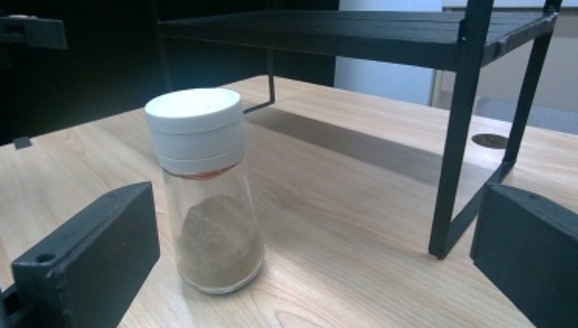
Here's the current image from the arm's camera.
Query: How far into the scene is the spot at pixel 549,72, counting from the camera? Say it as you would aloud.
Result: one hundred twenty-seven centimetres
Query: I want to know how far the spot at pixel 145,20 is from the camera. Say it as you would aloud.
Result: one hundred thirty-three centimetres
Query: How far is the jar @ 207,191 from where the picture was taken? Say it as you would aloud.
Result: twenty centimetres
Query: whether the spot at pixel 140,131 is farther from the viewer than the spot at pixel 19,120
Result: no
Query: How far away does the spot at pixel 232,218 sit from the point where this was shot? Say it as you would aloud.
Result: twenty-two centimetres
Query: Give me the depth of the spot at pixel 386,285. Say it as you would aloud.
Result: twenty-four centimetres
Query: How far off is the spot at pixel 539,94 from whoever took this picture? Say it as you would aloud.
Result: one hundred thirty-three centimetres
